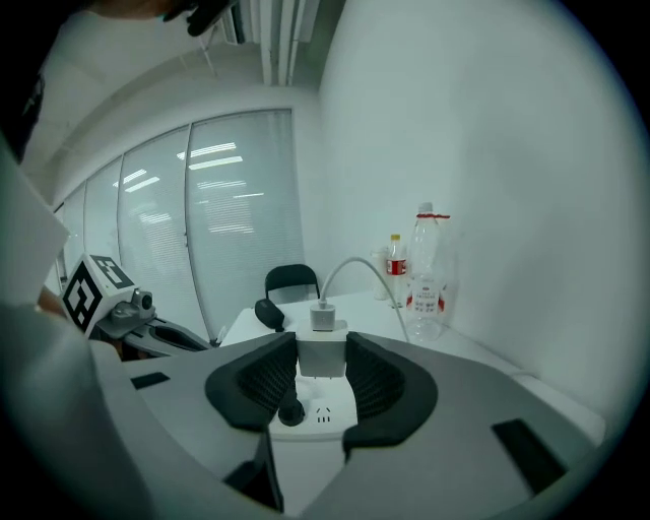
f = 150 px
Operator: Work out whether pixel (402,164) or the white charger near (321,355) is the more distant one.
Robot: It would be pixel (402,164).
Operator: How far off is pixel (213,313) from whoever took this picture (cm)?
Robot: Depth: 130cm.
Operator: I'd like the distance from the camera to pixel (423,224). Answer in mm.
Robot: Pixel (423,224) sits about 300mm away.
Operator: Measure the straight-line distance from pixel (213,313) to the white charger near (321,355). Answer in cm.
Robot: Looks like 171cm.
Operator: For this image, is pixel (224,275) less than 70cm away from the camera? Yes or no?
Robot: No.
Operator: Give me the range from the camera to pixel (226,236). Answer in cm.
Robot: I'd estimate 125cm.
